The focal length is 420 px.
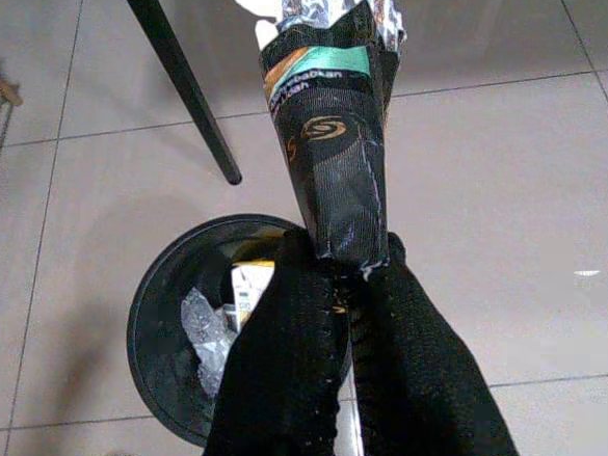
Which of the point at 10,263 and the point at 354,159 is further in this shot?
the point at 10,263

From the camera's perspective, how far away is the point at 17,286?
78.9cm

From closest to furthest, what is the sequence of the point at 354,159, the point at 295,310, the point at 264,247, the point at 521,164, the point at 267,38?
the point at 295,310
the point at 354,159
the point at 267,38
the point at 264,247
the point at 521,164

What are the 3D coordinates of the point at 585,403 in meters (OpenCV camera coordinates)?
(0.419, 0.261, 0.624)

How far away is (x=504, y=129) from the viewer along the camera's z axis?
77.9 cm

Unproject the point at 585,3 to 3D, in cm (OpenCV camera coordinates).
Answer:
(58.7, -46.8, 85.1)

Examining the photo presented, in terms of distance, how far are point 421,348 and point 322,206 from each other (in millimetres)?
32

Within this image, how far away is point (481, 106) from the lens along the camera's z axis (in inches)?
31.53

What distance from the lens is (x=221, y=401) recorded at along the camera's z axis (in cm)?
6.6

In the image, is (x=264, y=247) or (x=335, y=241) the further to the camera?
(x=264, y=247)

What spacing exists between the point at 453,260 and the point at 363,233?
0.681 metres

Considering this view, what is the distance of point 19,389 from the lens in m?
0.730

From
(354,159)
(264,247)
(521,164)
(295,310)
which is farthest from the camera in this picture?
(521,164)

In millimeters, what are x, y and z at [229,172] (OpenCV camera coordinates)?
(-139, -102, 776)

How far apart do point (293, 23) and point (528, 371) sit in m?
0.694

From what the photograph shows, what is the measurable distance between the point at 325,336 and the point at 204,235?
47.3 cm

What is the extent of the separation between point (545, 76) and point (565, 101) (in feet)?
0.216

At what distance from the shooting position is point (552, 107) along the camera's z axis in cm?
78.5

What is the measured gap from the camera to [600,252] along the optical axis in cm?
69.1

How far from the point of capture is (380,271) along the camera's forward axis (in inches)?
3.00

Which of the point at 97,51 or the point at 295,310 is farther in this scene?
the point at 97,51

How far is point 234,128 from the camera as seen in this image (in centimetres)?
85.1

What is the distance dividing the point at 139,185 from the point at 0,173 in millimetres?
309
